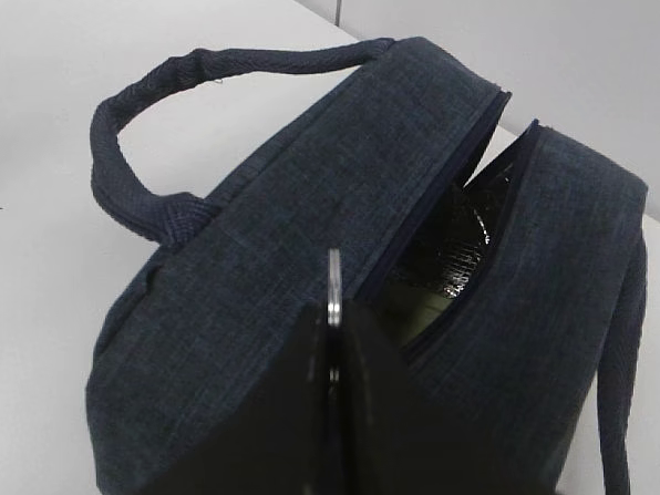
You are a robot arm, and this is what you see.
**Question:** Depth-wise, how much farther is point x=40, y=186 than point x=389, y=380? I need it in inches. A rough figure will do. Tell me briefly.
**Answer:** The difference in camera distance, point x=40, y=186 minus point x=389, y=380, is 13 in.

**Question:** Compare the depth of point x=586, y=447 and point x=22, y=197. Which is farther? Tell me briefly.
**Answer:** Between point x=22, y=197 and point x=586, y=447, the one that lies farther from the camera is point x=22, y=197.

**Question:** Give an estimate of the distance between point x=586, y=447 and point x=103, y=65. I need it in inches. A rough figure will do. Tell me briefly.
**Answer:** A straight line from point x=586, y=447 to point x=103, y=65 would be 20 in long.

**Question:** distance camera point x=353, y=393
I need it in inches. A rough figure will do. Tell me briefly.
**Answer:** Seen from the camera, point x=353, y=393 lies at a depth of 3 in.

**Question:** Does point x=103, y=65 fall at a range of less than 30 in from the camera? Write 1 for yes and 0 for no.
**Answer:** 1

